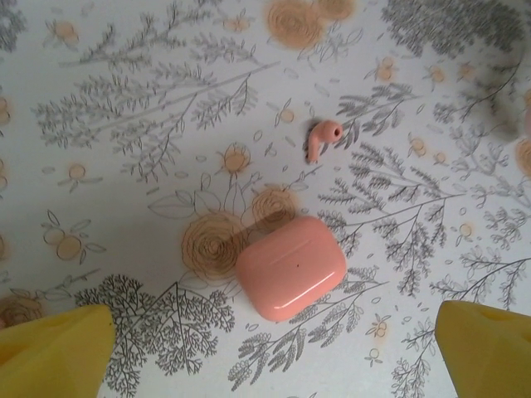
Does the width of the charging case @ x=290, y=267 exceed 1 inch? yes
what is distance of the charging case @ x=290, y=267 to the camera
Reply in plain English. Measured from the camera, the charging case @ x=290, y=267 is 6.8 inches away.
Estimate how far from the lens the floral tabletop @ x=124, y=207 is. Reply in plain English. In camera coordinates, the floral tabletop @ x=124, y=207 has a depth of 7.2 inches.
